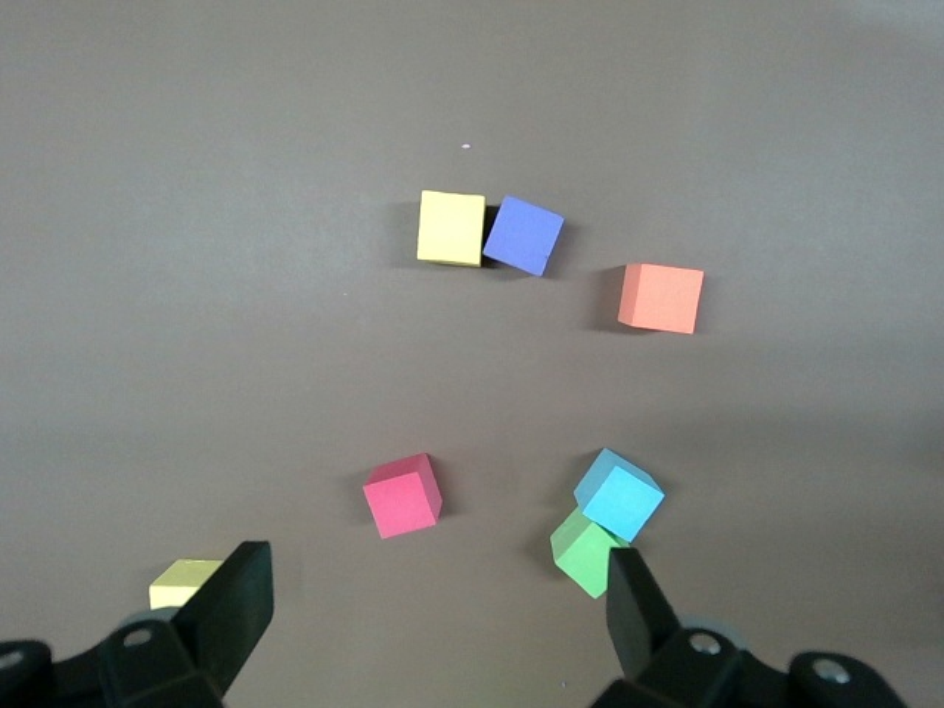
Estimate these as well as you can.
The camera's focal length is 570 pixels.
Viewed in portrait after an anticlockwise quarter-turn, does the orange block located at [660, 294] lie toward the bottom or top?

top

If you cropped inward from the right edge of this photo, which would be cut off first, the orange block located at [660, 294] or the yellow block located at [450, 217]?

the orange block

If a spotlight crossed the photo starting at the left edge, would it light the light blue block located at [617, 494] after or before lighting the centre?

after

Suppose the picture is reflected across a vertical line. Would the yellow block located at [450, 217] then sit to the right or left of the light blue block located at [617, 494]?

right

